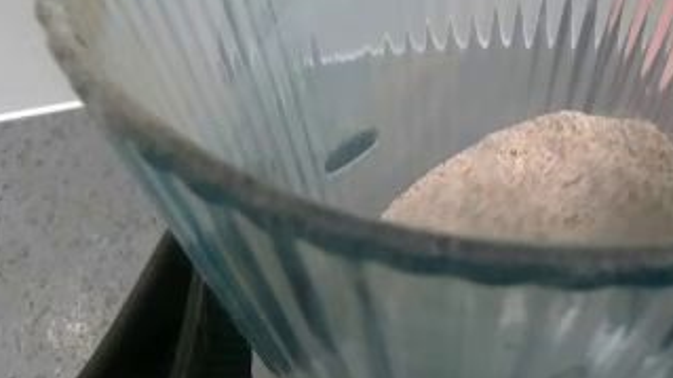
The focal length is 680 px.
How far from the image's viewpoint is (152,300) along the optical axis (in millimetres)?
93

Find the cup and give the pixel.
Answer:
[553,163]

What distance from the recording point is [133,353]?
0.087m

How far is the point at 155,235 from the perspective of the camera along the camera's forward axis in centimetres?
32.0

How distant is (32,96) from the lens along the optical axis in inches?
14.89

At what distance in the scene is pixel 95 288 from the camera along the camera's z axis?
0.307m

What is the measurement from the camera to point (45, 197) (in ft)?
1.138

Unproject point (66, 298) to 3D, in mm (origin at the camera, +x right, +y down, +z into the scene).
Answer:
(-116, 48, 307)

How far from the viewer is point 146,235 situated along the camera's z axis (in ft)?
1.054

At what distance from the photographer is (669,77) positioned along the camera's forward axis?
0.380 ft
